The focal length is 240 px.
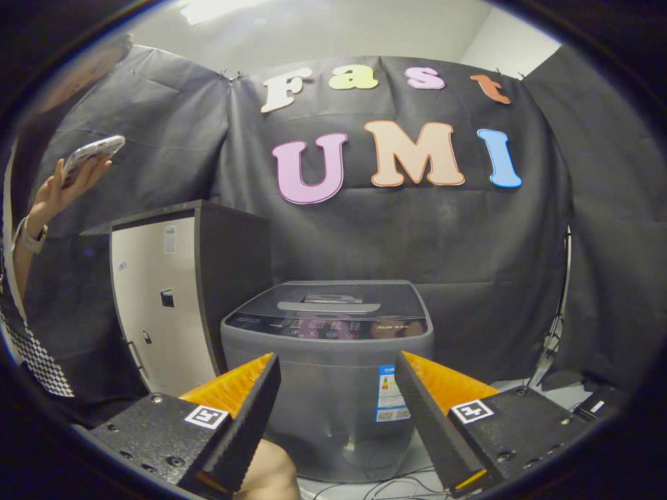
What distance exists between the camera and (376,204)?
0.773m

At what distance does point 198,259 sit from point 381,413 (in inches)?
15.20

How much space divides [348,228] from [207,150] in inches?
26.38

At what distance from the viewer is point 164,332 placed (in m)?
0.346

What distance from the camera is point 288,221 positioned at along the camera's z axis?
0.843 metres

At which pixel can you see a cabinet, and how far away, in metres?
(175, 295), 0.339 metres

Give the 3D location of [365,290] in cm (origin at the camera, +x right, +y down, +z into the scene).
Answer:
(7.5, 10.8, 55.2)

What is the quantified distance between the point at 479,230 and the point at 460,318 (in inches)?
14.12

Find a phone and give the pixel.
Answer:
(92, 153)

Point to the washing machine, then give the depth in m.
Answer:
(328, 367), 0.276 m

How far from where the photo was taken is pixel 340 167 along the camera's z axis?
79.5 centimetres

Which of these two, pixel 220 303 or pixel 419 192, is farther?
pixel 419 192

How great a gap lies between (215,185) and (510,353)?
1439 millimetres

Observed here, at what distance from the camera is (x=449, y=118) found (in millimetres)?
708

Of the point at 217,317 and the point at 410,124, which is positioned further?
the point at 410,124

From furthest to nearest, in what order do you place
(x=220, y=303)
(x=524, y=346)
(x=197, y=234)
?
1. (x=524, y=346)
2. (x=220, y=303)
3. (x=197, y=234)

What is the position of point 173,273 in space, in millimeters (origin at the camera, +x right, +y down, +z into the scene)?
(-272, 42, 338)

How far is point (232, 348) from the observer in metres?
0.316

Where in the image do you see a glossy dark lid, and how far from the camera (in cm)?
(330, 301), 47.3 cm

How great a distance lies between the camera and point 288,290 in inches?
22.72

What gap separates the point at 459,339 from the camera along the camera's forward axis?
721 mm
